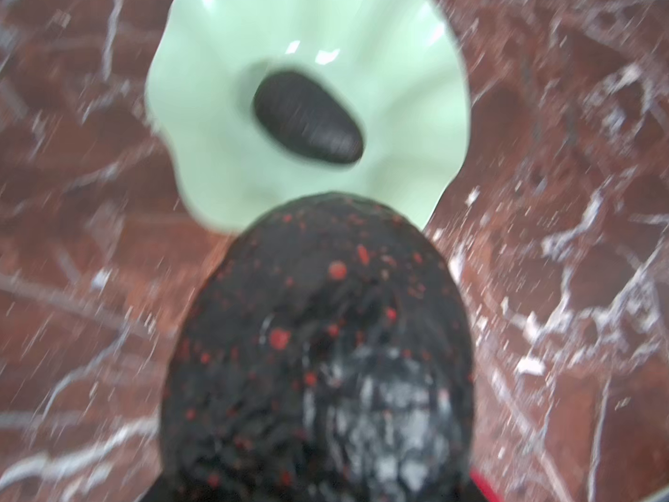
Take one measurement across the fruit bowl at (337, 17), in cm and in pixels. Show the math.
True size ≈ 22.9 cm
Edge pixels: (145, 93), (468, 93)
Size in pixels = 468 - 145 = 323 px
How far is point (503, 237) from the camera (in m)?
0.308
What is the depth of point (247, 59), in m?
0.266
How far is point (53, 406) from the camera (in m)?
0.240
